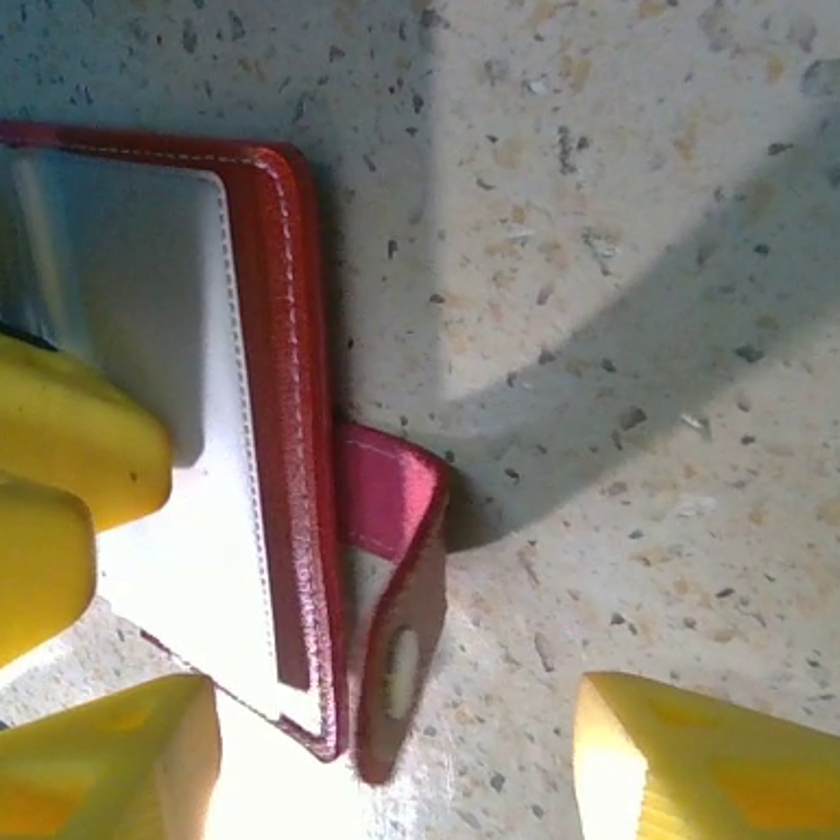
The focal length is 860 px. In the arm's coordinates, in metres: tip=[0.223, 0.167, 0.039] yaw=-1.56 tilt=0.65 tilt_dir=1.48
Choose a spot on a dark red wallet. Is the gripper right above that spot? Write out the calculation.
Dark red wallet: pixel (110, 199)
Where the gripper would land: (537, 578)
Error right in the picture ≈ -0.074 m
Error up in the picture ≈ 0.046 m
Picture right, in the arm's axes = (cos(yaw), sin(yaw)) = (cos(-1.56), sin(-1.56)) = (0.011, -1.000)
Picture up, in the arm's axes = (-sin(yaw), cos(yaw)) = (1.000, 0.011)
Move = error right × picture right + error up × picture up = -0.074 × (0.011, -1.000) + 0.046 × (1.000, 0.011) = (0.045, 0.075) m
Goal = tip + move = (0.223, 0.167) + (0.045, 0.075) = (0.268, 0.242) m
Distance to move = √(0.045² + 0.075²) = 0.087 m
Lined up (within 0.02 m)? 0.087 ≥ 0.02, so no
